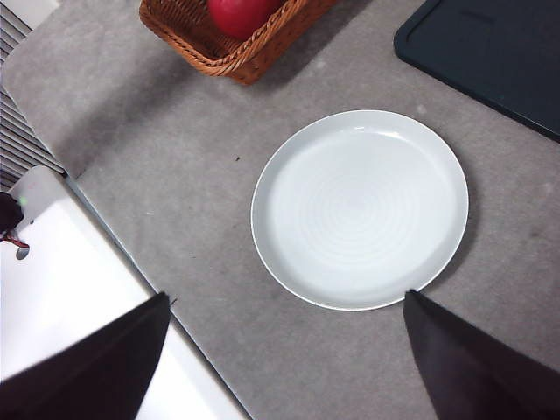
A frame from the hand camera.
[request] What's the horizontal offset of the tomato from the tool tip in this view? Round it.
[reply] For the tomato: 2 inches left.
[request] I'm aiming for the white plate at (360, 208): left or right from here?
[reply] Right!
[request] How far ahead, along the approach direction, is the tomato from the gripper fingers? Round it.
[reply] 14 inches in the pointing direction.
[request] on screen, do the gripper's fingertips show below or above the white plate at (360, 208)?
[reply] In the image, the gripper's fingertips are below the white plate at (360, 208).
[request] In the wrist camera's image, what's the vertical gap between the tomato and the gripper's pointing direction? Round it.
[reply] It's 4 inches up.
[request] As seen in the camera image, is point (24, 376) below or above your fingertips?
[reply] Point (24, 376) appears below the fingertips in the camera image.
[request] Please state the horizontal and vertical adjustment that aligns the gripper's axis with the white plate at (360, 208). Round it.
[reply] It's 3 inches right and 2 inches down in the gripper's frame.
